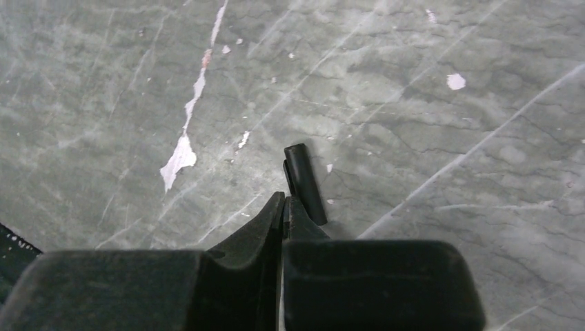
> Estimate depth: the spot at pixel 201,117. Round it.
About 17cm
> Estimate depth: the spot at pixel 65,127. Round it.
About 20cm
> Estimate depth: the spot at pixel 534,240. Round it.
About 13cm
> Estimate depth: the spot at pixel 151,127. Round it.
About 18cm
> Estimate depth: the spot at pixel 207,227. Round it.
About 18cm
> Estimate depth: the spot at pixel 268,74. Round it.
About 15cm
